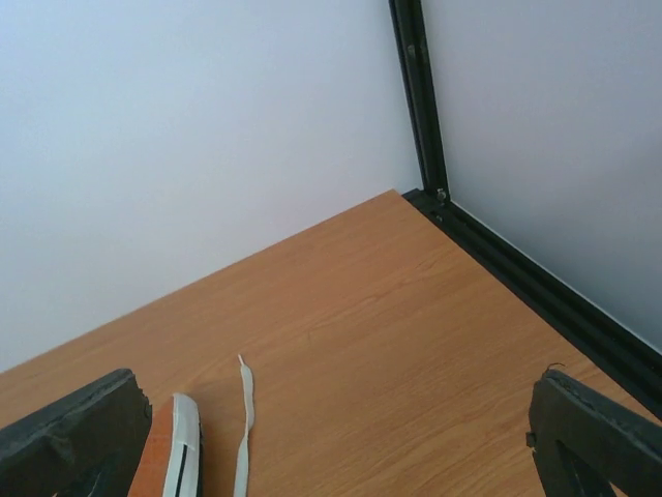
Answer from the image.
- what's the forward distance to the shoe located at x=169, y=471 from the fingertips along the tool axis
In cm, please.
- 12.5cm.
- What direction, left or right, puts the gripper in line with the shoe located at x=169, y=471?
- Easy: left.
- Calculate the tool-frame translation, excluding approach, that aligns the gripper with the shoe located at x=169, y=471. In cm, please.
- The gripper should go 12.5cm to the left and 21.0cm down.
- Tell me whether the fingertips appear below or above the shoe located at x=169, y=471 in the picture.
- The fingertips appear above the shoe located at x=169, y=471 in the picture.
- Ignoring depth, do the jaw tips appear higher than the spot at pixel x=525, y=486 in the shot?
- Yes.
